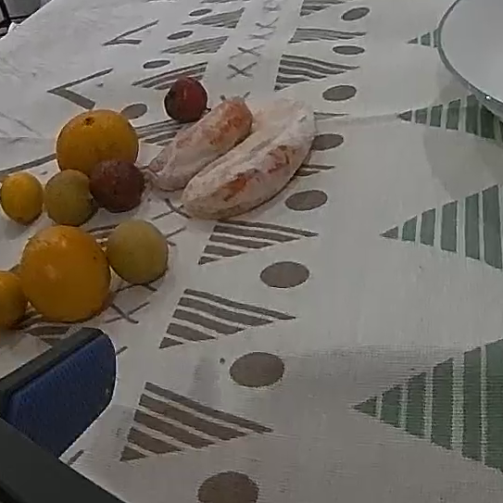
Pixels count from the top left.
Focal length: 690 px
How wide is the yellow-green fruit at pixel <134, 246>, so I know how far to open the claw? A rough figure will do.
Around 1 inch, I'd say.
